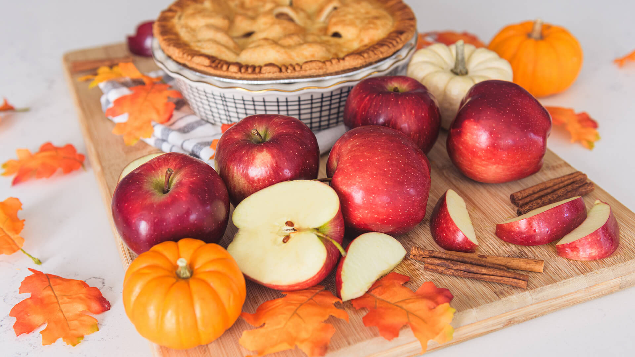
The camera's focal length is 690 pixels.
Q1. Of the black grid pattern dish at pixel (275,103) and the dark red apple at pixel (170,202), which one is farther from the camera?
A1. Farther: the black grid pattern dish

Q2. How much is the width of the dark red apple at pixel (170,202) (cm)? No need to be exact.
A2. That'd be about 8 centimetres.

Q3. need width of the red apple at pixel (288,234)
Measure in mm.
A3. Around 73 millimetres, I'd say.

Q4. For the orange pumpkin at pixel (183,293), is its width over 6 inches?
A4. No

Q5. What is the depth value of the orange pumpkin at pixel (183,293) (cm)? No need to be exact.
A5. It's about 40 centimetres away.

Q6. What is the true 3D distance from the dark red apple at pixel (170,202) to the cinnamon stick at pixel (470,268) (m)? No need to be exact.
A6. I get 0.21 metres.

